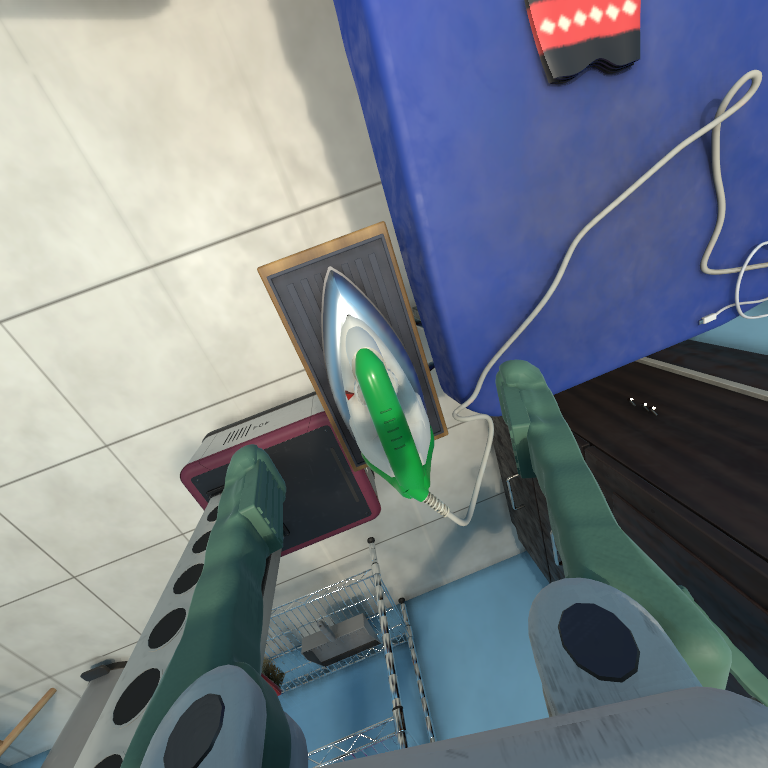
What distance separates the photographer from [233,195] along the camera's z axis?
2.492 ft

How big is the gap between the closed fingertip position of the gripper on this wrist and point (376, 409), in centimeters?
13.2

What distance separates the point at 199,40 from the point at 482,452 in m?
1.375

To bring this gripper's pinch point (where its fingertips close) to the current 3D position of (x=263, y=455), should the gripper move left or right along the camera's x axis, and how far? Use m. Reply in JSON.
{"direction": "left", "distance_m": 0.051}

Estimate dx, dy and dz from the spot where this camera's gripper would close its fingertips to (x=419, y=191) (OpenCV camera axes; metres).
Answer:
(0.039, -0.228, 0.194)

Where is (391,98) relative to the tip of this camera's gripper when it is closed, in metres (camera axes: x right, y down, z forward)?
(0.008, -0.300, 0.164)

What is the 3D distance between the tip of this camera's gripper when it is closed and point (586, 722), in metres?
0.106

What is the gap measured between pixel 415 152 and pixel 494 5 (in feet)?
0.452

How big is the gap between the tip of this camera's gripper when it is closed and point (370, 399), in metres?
0.131

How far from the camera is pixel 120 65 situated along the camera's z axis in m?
0.647

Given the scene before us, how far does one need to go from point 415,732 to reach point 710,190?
1590mm

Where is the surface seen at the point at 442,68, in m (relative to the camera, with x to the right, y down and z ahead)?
(0.057, -0.305, 0.294)

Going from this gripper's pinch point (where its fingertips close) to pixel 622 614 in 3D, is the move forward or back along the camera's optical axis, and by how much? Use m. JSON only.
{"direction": "back", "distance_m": 0.090}

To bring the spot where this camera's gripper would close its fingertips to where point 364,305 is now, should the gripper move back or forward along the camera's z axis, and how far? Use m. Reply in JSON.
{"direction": "forward", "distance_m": 0.194}

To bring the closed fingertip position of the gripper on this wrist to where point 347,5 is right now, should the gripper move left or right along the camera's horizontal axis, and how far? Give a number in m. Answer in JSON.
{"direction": "left", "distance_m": 0.036}

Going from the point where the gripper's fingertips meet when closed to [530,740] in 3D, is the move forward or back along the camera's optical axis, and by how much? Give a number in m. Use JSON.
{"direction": "back", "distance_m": 0.104}

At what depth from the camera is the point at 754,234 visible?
0.416 m

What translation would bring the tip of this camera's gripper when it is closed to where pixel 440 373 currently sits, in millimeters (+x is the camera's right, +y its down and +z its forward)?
(88, -37, 338)

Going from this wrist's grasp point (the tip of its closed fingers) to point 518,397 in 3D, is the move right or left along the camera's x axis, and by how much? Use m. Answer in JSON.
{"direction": "right", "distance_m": 0.046}

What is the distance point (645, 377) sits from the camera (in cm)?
69.4
